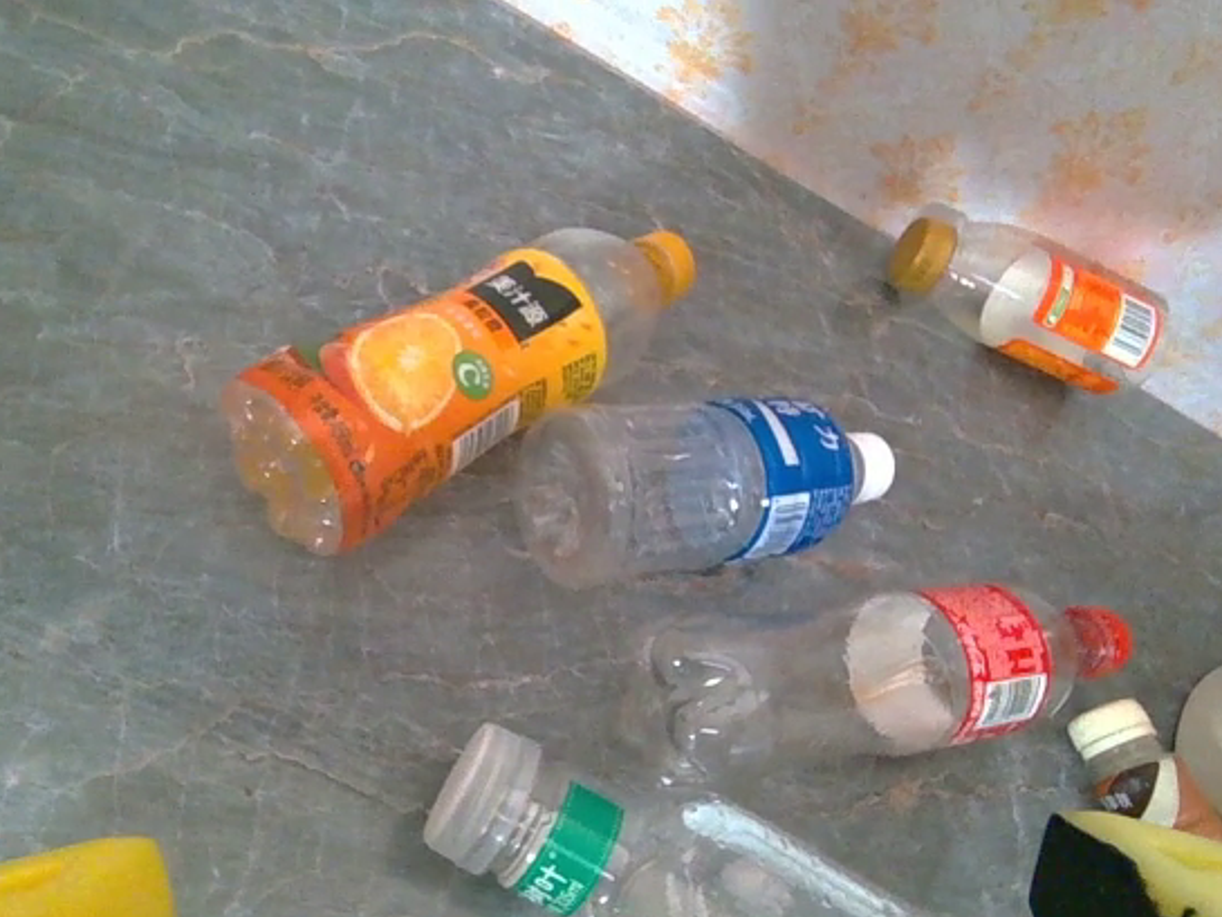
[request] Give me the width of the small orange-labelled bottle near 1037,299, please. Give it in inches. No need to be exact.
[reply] Just about 3 in.
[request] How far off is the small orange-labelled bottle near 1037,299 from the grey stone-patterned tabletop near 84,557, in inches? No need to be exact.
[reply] About 19 in, straight-line.
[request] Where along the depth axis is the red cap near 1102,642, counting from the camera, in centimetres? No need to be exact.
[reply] It's roughly 38 cm from the lens.
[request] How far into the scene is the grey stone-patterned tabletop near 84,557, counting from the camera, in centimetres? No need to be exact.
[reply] I'd estimate 27 cm.
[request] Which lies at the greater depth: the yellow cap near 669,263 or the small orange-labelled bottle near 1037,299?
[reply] The small orange-labelled bottle.
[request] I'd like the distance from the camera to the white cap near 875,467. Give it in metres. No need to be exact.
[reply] Somewhere near 0.37 m.
